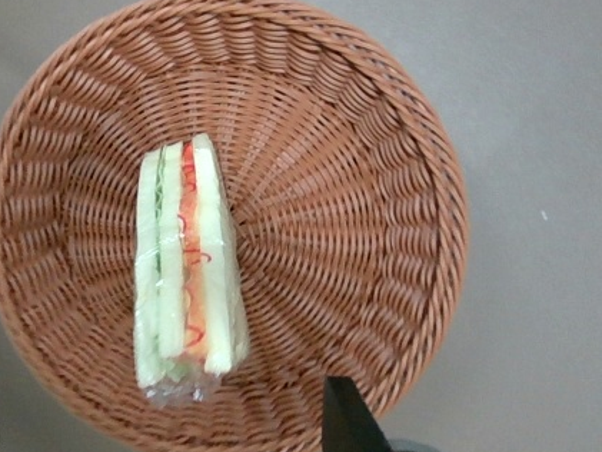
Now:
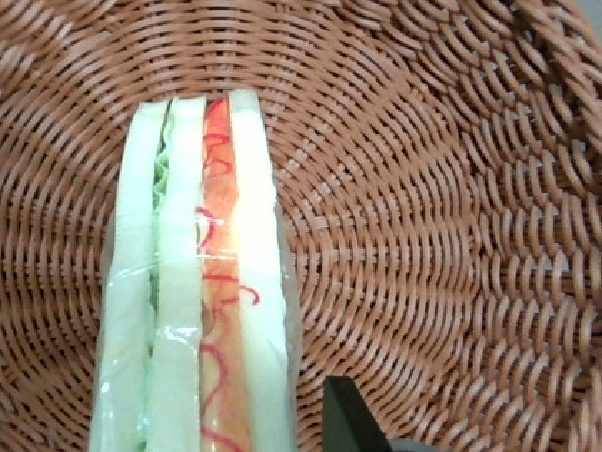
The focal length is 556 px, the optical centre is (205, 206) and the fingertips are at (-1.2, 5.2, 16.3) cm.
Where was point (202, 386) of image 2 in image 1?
[182, 306]
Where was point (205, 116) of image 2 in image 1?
[182, 155]
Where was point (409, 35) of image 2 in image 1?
[303, 74]
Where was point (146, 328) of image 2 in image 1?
[155, 282]
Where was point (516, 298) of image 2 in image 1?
[403, 226]
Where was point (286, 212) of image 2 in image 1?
[245, 200]
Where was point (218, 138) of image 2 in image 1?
[189, 167]
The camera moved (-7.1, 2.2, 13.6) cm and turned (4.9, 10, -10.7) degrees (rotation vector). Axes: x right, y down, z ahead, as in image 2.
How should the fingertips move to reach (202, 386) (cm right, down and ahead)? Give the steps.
Match in image 1: (182, 306)
Lens distortion: small
Corrected for the turn = (182, 306) rotated by (-4.9, -10, 10.7) degrees = (58, 343)
Parallax in x = 58 − 202 = -144 px
Pixels from centre = 58 − 205 = -147 px
Depth = (focal length × move right − pixels from centre × move ahead) / parallax = (556 × (-7.1) − (-147) × 13.6) / (-144) = (-3947.6 − (-1999.2)) / (-144) = -1948.4 / (-144) = 13.5 cm
Right of the camera = (x − centre x) × depth / focal length = (202 − 205) × 13.5 / 556 = -0.1 cm
Down from the camera = (y − centre y) × depth / focal length = (386 − 206) × 13.5 / 556 = 4.4 cm
From the fingertips = (right, down, depth) − fingertips = (-0.1, 4.4, 13.5) − (-1.2, 5.2, 16.3) = (1.1, -0.8, -2.8) cm
Between the fingers? maybe
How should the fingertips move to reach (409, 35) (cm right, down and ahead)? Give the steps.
Match in image 1: (303, 74)
Lens distortion: small
Corrected for the turn = (303, 74) rotated by (-4.9, -10, 10.7) degrees = (222, 136)
Parallax in x = 222 − 409 = -187 px
Pixels from centre = 222 − 205 = 17 px
Depth = (focal length × move right − pixels from centre × move ahead) / parallax = (556 × (-7.1) − 17 × 13.6) / (-187) = (-3947.6 − 231.2) / (-187) = -4178.8 / (-187) = 22.3 cm
Right of the camera = (x − centre x) × depth / focal length = (409 − 205) × 22.3 / 556 = 8.2 cm
Down from the camera = (y − centre y) × depth / focal length = (35 − 206) × 22.3 / 556 = -6.9 cm
From the fingertips = (right, down, depth) − fingertips = (8.2, -6.9, 22.3) − (-1.2, 5.2, 16.3) = (9.4, -12.1, 6.0) cm
Between the fingers? no
